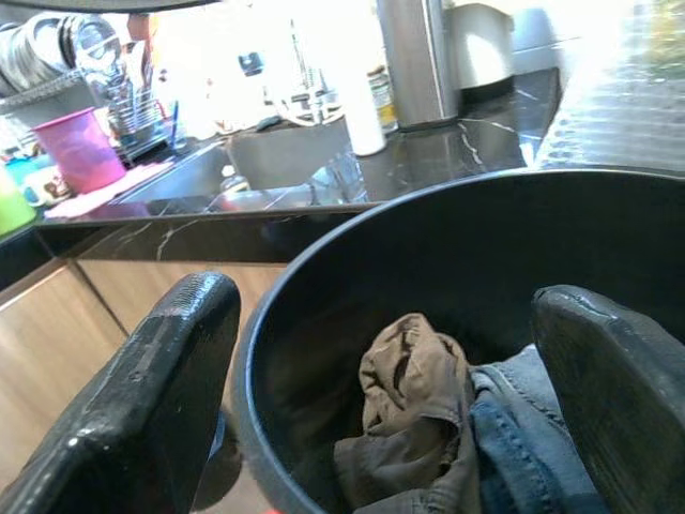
Estimate depth: pixel 446,462. Answer in cm. No need to be exact. Leave out the unit. Answer: 28
Please determine whether pixel 173,226 is closer to the camera than pixel 347,263. Answer: No
Which is closer to the camera if you compare pixel 186,136 and pixel 170,328? Answer: pixel 170,328
What distance separates pixel 589,156 from the camera, in cm? No need to be exact. Leave out the unit. Answer: 30
